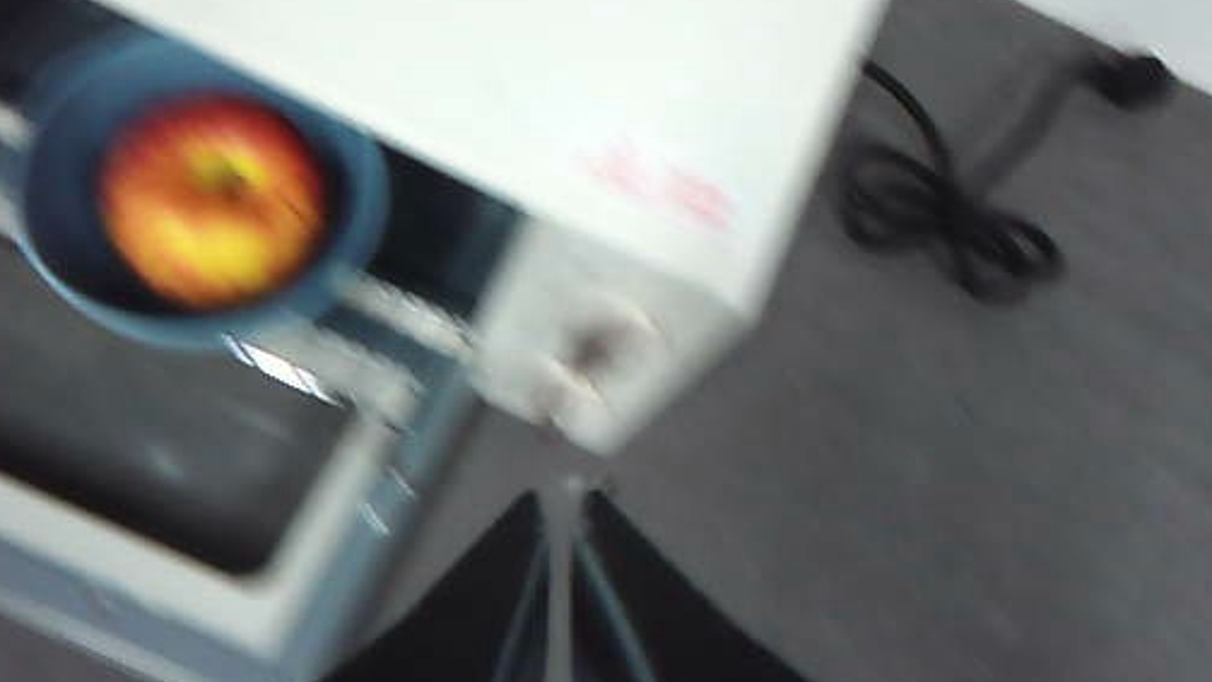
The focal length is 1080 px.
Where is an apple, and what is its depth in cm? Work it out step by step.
Position in the image: (208, 177)
Endpoints: (99, 202), (324, 202)
Span in the image = 324 − 99 = 225 px
Real span ≈ 7.2 cm
Depth = focal length × real span ÷ span in the image = 1080 × 7.2 ÷ 225 = 34.6 cm
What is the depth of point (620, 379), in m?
0.409
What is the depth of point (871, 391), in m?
0.557
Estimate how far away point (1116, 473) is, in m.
0.572
